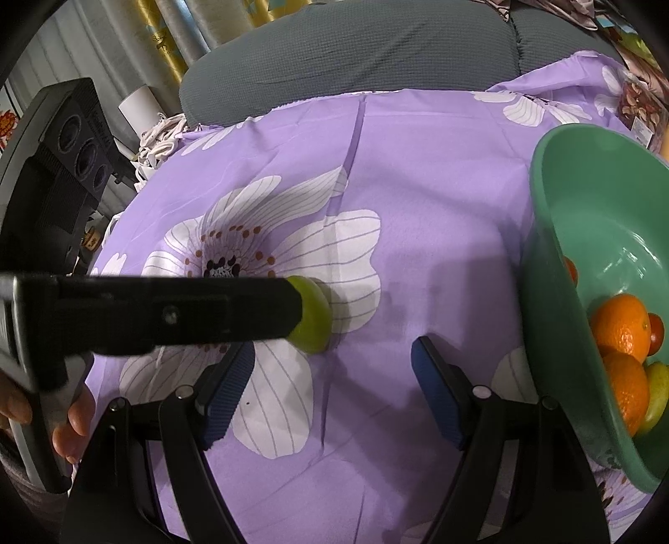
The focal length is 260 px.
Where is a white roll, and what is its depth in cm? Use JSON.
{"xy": [146, 121], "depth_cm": 72.3}
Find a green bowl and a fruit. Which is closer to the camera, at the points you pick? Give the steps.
Green bowl: pixel (556, 268), depth ≈ 5.6 cm
Fruit: pixel (315, 317), depth ≈ 13.0 cm
Comparison: 5.6 < 13.0
Answer: green bowl
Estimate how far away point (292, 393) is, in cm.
13.3
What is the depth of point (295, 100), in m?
0.422
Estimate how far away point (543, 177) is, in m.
0.072
